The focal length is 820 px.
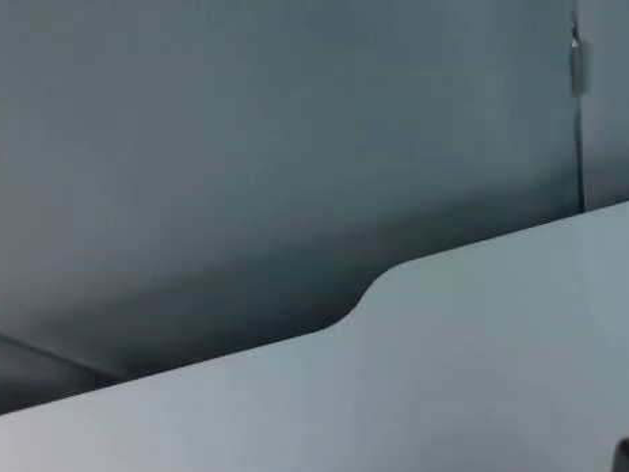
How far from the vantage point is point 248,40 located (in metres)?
0.361

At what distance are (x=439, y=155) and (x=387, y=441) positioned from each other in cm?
17.1

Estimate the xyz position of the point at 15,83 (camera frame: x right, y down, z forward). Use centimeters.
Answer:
(-12.9, -6.6, 37.0)

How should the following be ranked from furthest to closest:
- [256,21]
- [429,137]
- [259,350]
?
[259,350] > [429,137] > [256,21]

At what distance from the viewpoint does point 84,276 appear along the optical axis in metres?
0.539

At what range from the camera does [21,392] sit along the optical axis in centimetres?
68.7

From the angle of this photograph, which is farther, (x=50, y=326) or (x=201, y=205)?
(x=50, y=326)

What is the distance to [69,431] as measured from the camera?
55.9cm

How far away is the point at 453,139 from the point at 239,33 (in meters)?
0.145

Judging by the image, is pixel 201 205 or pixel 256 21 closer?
pixel 256 21

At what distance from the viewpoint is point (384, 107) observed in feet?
1.370

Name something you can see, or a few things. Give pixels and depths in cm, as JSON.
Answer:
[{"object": "grey wall", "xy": [248, 114], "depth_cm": 40.9}, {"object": "table", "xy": [396, 440], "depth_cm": 48.2}]

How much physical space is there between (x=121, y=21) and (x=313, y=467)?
28.1cm

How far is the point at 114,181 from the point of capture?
1.472 feet

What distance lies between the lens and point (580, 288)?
1.576 feet

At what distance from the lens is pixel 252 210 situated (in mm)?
496

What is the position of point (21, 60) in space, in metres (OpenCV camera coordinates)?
(-0.122, -0.073, 0.357)

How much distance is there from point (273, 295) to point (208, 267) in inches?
2.61
